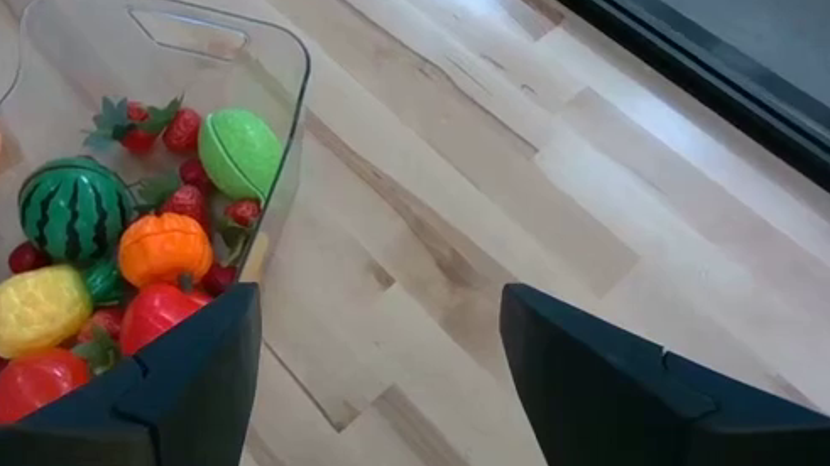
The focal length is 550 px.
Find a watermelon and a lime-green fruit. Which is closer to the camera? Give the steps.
Watermelon: at (78, 208), depth ≈ 30.7 cm
Lime-green fruit: at (239, 140), depth ≈ 34.2 cm
Comparison: 30.7 < 34.2
Answer: watermelon
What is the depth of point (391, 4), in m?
0.456
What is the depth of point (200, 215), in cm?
33.8
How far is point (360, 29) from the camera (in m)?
0.444
